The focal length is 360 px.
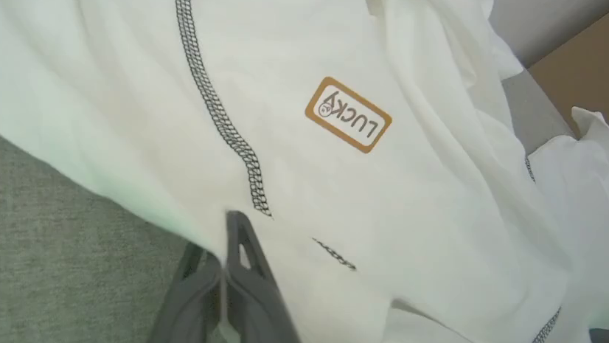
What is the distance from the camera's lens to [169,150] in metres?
0.134

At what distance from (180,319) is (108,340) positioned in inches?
2.12

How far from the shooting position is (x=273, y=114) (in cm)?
17.3

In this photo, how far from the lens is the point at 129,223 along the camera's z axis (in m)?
0.117

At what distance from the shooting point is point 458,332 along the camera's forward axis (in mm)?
171

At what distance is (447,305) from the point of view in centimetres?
18.0

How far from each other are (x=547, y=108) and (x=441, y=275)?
0.370m

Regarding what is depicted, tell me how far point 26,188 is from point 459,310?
192 mm

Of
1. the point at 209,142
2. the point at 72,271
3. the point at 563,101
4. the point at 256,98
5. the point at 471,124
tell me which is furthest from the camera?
the point at 563,101

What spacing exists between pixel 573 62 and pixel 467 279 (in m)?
1.035

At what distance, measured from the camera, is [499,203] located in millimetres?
221

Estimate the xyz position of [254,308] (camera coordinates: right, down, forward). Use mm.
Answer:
(-10, 28, 71)

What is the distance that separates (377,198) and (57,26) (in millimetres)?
159

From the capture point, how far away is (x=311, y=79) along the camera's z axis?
0.181 m

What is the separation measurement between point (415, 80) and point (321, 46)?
0.056 meters

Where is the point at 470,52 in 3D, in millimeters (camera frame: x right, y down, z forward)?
(89, -65, 218)

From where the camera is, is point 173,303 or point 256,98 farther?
point 256,98

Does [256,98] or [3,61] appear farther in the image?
[256,98]

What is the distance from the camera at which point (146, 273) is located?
11.3 centimetres

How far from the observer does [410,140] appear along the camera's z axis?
0.666 ft

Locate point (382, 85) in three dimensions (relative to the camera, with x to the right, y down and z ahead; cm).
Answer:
(3.8, -4.3, 19.6)

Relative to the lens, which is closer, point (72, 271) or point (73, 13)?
point (72, 271)

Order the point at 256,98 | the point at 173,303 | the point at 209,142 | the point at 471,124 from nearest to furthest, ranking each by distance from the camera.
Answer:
the point at 173,303
the point at 209,142
the point at 256,98
the point at 471,124
